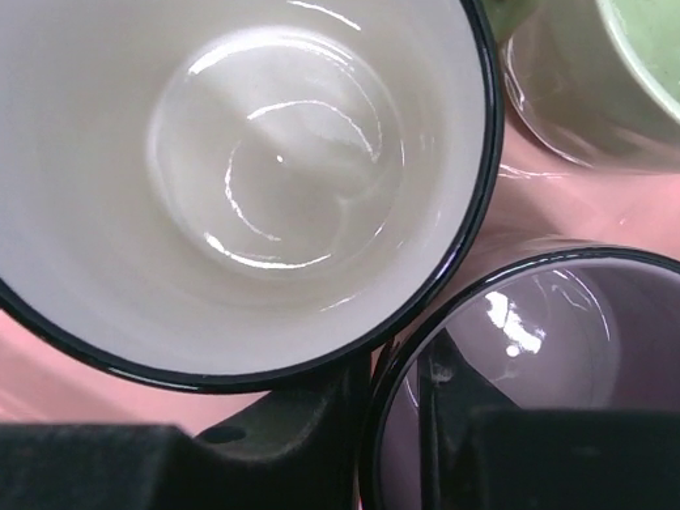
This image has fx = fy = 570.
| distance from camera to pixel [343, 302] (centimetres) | 9.7 |
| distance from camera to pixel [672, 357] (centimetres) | 13.1 |
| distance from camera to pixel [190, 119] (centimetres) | 18.0 |
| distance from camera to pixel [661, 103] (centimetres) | 9.5 |
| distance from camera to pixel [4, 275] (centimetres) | 9.4 |
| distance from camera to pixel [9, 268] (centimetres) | 9.5 |
